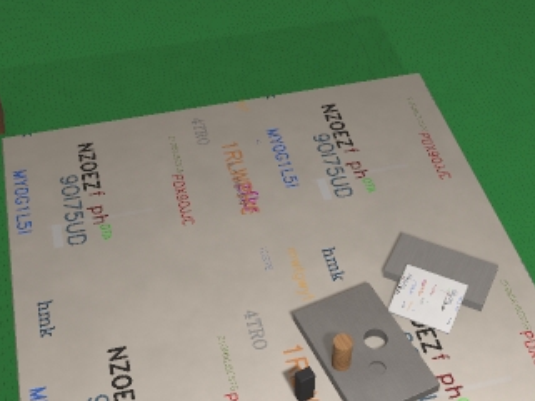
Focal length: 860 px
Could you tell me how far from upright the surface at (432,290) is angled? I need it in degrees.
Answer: 74°.
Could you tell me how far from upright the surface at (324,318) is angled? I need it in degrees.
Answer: 90°.
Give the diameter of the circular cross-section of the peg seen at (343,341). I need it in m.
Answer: 0.023m.
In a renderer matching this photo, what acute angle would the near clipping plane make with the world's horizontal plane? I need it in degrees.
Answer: 44°.
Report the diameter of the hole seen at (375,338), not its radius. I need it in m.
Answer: 0.030m.
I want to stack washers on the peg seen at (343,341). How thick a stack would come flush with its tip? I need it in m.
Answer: 0.046m.
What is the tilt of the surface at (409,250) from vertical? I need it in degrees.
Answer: 90°.
